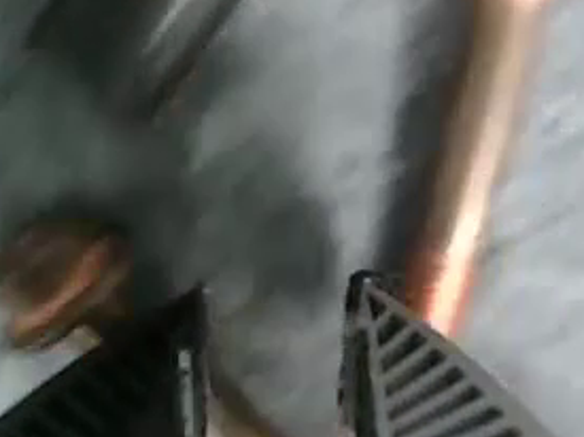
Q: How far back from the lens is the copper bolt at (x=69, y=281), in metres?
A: 0.119
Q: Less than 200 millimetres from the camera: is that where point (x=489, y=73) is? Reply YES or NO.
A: YES
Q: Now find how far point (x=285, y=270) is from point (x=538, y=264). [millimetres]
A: 36
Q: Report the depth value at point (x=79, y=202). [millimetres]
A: 124
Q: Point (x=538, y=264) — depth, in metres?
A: 0.138
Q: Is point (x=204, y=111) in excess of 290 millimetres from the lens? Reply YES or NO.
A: NO
